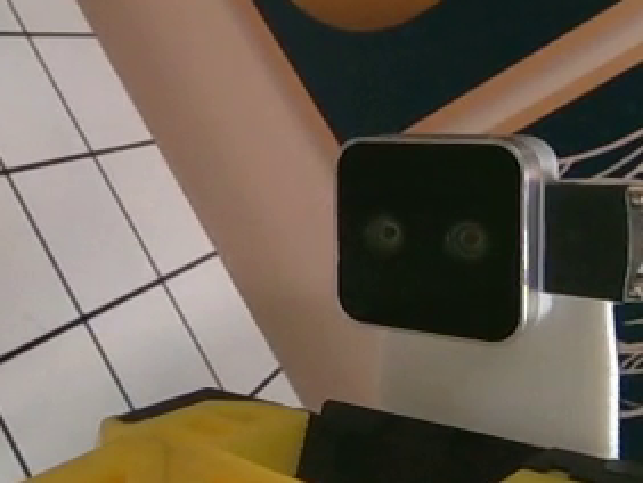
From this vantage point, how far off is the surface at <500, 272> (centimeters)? 18.8
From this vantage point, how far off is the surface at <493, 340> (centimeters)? 19.0
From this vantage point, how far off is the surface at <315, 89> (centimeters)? 71.7
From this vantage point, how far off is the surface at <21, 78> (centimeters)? 58.0
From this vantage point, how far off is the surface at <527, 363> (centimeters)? 19.0
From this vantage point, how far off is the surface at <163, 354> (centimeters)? 57.5
